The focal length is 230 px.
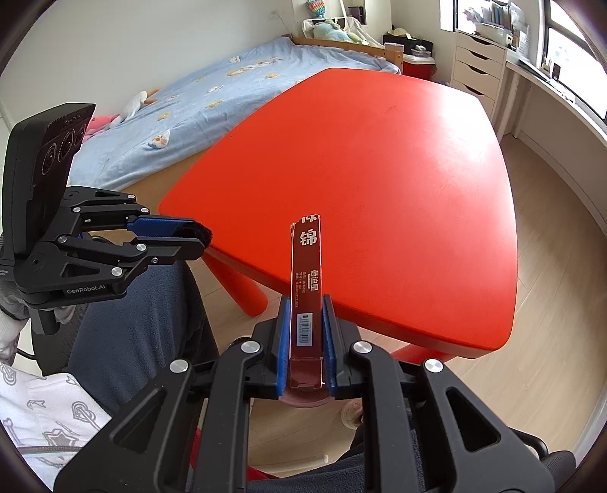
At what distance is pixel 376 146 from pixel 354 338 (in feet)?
1.069

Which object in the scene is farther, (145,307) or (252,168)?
(252,168)

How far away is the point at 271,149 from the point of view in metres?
0.364

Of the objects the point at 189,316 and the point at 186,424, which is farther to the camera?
the point at 189,316

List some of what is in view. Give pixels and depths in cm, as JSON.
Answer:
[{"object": "table", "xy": [379, 159], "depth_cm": 31.3}]

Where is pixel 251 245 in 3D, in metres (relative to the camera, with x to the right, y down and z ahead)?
(-0.058, -0.001, 0.260)

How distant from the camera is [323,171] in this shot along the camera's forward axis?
0.312m

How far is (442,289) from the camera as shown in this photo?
7.79 inches

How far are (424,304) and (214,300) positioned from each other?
2.335 ft

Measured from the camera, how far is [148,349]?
8.92 inches

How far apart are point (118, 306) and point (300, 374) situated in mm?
249

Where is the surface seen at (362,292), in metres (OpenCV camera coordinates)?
(0.056, 0.043, 0.211)

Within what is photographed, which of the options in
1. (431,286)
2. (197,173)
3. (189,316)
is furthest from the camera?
(197,173)

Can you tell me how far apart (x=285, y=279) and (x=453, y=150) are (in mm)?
346

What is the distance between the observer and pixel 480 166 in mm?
285

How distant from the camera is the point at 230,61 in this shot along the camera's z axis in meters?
1.206

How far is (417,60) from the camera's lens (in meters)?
1.290

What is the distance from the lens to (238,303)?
2.102ft
